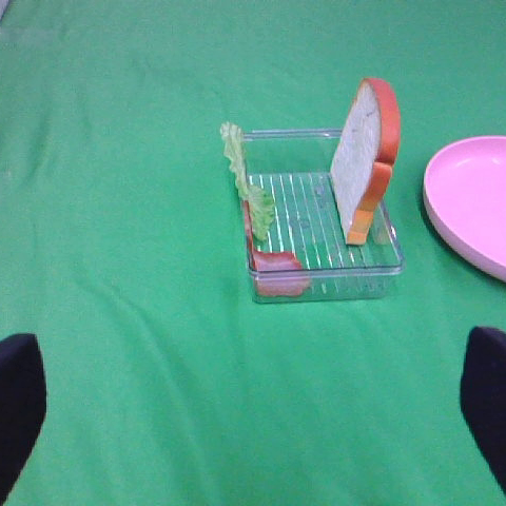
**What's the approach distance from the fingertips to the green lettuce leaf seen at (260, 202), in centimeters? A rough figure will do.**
Roughly 41cm.

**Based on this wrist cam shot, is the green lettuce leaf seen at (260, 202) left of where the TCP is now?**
Nope.

